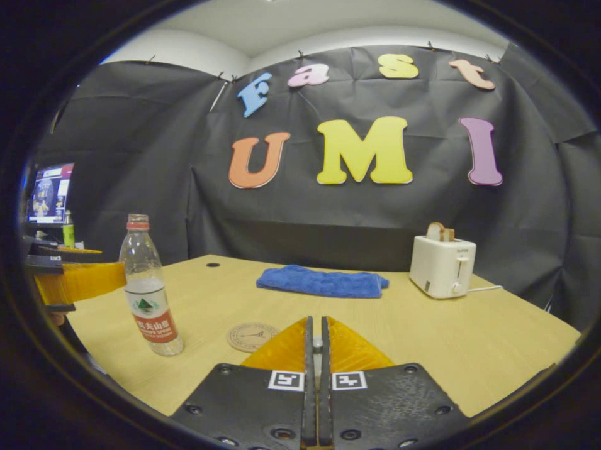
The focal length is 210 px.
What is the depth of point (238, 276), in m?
0.660
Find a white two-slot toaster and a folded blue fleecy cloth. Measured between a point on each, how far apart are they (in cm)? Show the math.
White two-slot toaster: pixel (440, 266), depth: about 44.6 cm
Folded blue fleecy cloth: pixel (321, 281), depth: about 59.2 cm
Difference in the image plane: about 30.0 cm
Depth difference = 59.2 - 44.6 = 14.6 cm
Distance = sqrt(difference in the image plane^2 + depth difference^2) = sqrt(30.0^2 + 14.6^2) = 33.4 cm
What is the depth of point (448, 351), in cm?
23.4
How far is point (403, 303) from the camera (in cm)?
45.7
